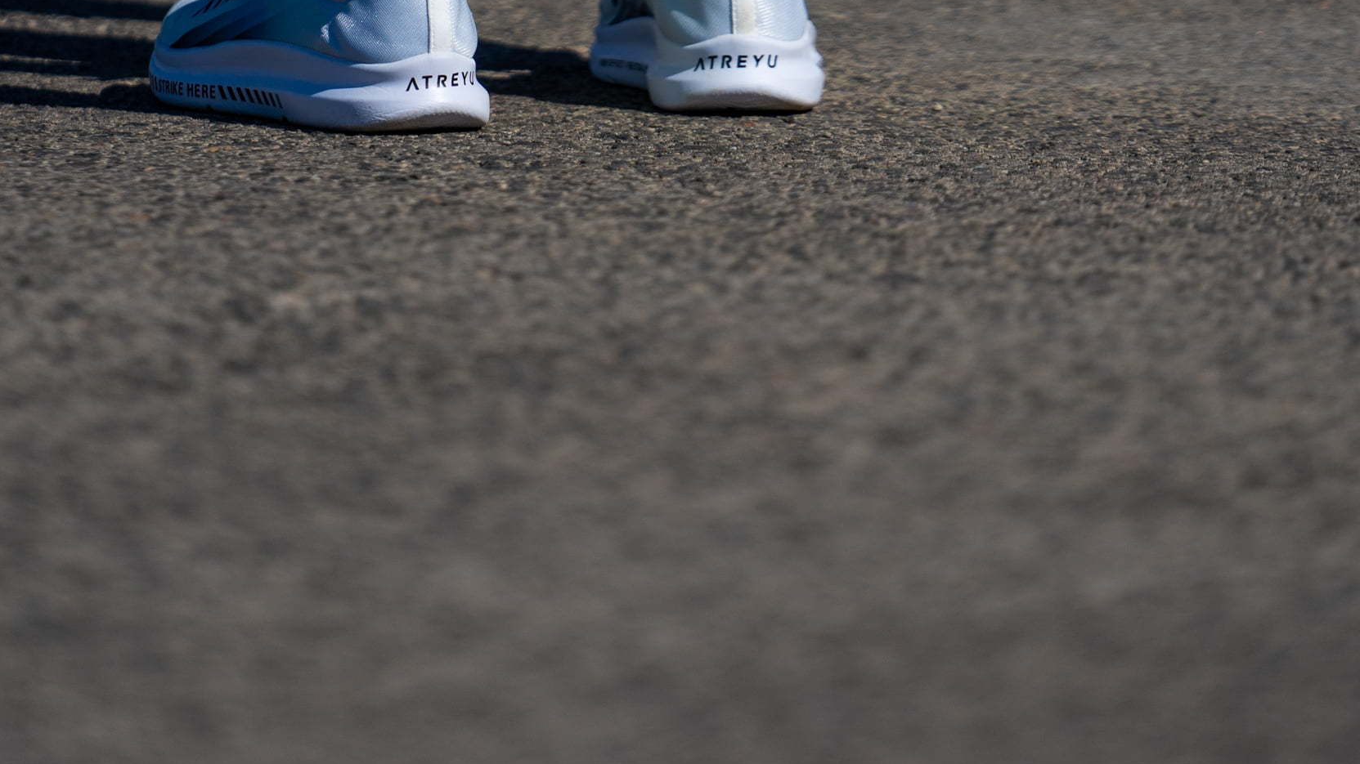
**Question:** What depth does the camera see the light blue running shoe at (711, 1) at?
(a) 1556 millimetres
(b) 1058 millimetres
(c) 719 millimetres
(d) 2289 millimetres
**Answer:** a

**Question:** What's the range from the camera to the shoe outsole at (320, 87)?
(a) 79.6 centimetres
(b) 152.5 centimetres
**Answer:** b

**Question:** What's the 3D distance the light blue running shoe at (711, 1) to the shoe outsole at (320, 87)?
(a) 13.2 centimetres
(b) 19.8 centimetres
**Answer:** b

